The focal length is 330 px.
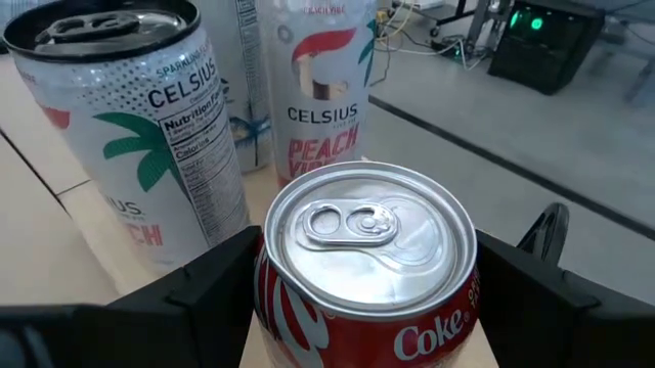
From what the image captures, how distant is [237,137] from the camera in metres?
0.251

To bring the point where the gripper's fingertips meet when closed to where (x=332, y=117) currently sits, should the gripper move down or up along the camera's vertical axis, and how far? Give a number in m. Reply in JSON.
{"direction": "up", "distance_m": 0.054}

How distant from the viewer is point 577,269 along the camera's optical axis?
3.713ft

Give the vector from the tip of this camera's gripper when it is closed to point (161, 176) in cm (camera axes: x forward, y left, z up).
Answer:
(0.7, 7.1, 2.2)

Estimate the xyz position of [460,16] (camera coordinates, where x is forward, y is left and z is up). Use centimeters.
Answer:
(256.9, -101.1, 132.4)

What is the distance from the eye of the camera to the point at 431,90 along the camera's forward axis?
203.0 cm

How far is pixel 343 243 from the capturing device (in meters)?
0.084

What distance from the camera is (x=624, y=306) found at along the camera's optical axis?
5.9 cm

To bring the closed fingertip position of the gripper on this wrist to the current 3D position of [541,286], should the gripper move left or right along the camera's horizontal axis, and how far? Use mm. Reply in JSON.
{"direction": "right", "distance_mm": 34}

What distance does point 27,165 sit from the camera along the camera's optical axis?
0.345 metres

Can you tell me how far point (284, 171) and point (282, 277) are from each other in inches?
5.24

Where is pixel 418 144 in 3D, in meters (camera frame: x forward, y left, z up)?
(1.623, -0.428, 0.202)

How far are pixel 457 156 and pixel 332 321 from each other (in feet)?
5.274

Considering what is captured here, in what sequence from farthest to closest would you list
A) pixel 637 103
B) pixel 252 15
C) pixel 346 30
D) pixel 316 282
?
1. pixel 637 103
2. pixel 252 15
3. pixel 346 30
4. pixel 316 282

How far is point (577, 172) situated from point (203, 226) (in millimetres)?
1791

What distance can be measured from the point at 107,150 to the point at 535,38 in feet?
8.134

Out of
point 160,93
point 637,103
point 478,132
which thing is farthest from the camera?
point 637,103

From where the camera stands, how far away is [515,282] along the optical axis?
0.252 ft

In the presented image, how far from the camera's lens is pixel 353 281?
0.250 feet

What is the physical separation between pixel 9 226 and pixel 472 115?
1.919 meters

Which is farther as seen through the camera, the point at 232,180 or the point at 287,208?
the point at 232,180

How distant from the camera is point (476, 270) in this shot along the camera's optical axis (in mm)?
86

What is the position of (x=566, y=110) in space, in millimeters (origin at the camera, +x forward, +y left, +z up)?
(1878, -1351, 430)

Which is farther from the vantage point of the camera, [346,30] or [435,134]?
[435,134]

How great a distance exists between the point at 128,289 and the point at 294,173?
0.400 feet

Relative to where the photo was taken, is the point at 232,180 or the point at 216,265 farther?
the point at 232,180

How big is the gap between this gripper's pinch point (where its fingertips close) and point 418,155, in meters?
1.507
